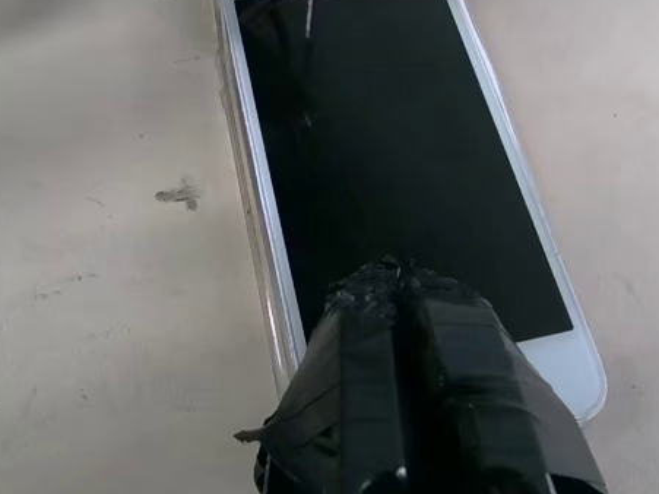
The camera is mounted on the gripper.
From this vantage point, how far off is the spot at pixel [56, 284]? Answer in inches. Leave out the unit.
4.4
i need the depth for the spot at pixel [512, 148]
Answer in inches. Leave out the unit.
5.0
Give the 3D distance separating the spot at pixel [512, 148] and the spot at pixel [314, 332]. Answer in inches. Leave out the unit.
2.7
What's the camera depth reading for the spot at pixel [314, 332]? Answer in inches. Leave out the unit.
3.3
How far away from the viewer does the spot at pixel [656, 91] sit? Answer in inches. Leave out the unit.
5.6
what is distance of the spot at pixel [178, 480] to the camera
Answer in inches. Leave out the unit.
3.9
